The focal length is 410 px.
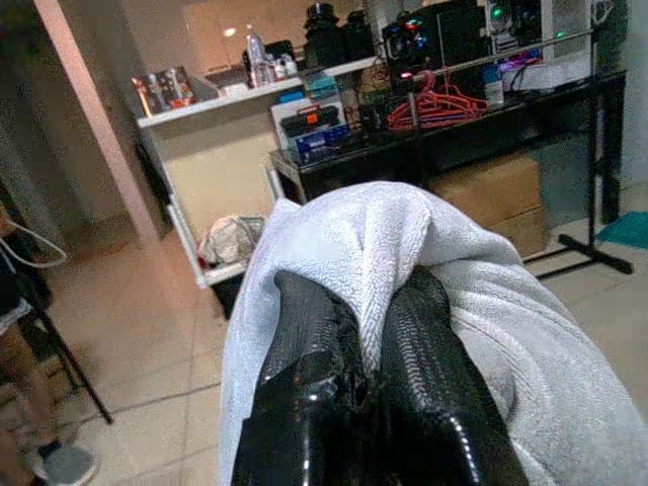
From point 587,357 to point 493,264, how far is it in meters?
0.033

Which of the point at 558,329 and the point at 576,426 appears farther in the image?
the point at 558,329

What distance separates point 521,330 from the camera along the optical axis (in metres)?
0.101

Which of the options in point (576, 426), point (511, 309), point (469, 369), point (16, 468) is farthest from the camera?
point (16, 468)

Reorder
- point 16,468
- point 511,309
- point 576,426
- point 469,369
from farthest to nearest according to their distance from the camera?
point 16,468 → point 511,309 → point 576,426 → point 469,369

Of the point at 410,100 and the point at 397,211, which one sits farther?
the point at 410,100

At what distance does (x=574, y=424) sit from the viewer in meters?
0.083

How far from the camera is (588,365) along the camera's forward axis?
9.9 cm

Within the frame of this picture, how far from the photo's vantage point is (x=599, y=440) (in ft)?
0.278

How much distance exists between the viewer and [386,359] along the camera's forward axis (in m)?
0.065

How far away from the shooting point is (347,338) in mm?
65

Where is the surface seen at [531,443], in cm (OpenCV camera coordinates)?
(3.9, 3.8, 7.8)

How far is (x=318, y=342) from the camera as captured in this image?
64mm

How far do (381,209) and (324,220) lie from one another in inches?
0.51

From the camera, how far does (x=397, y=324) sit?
6.7 cm

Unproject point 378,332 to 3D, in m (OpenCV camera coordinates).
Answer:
(0.009, 0.015, 0.068)

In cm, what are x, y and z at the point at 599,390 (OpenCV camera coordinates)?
(6.2, 3.3, 9.3)

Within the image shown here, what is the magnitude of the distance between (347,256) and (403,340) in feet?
0.069

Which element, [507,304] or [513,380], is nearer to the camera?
[513,380]

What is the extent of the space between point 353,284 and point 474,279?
0.171 ft

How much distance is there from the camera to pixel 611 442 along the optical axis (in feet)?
0.282

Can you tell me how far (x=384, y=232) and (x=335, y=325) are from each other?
0.080ft

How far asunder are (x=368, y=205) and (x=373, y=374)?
0.128 ft
